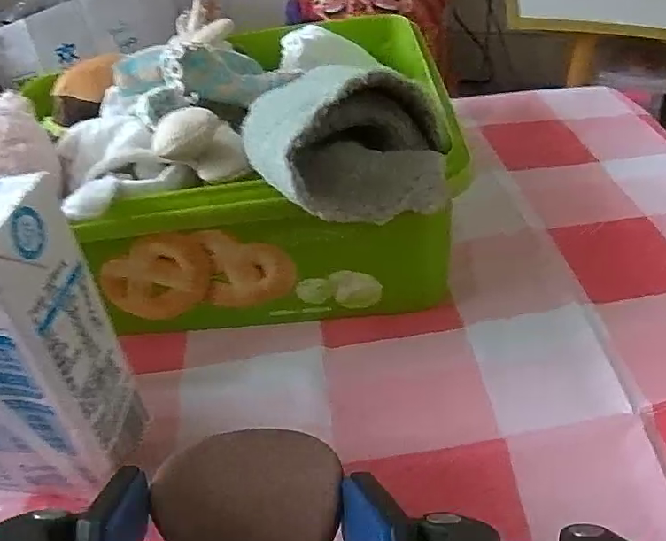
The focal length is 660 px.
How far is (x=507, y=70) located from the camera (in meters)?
1.121

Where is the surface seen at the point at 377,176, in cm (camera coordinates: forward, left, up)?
(20.7, -1.4, 3.0)

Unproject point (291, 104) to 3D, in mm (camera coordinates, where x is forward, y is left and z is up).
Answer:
(203, 12, 52)

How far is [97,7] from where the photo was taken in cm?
97.0

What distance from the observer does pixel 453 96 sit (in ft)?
3.565

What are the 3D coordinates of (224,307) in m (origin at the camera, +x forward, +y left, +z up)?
(0.258, 0.043, -0.015)

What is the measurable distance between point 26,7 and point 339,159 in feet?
3.337

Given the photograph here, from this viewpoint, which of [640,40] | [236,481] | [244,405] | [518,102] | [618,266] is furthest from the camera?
[640,40]

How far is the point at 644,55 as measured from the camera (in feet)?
2.909

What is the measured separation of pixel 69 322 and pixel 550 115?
0.320 metres

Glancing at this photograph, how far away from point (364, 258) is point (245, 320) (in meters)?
0.055

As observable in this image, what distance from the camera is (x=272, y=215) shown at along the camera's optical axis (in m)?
0.223

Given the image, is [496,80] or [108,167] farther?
[496,80]

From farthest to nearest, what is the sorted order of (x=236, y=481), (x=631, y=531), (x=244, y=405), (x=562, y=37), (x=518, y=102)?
(x=562, y=37)
(x=518, y=102)
(x=244, y=405)
(x=631, y=531)
(x=236, y=481)

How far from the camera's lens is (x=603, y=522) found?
173 millimetres

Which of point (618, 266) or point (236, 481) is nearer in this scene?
point (236, 481)

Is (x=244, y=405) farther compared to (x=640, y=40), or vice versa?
(x=640, y=40)

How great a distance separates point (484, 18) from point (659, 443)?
3.345 feet

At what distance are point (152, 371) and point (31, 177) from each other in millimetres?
106

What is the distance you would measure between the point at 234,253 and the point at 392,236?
2.29 inches

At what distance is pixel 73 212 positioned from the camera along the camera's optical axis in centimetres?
21.6

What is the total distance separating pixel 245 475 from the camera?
0.125 m

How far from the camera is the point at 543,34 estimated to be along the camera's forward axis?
1.058 m
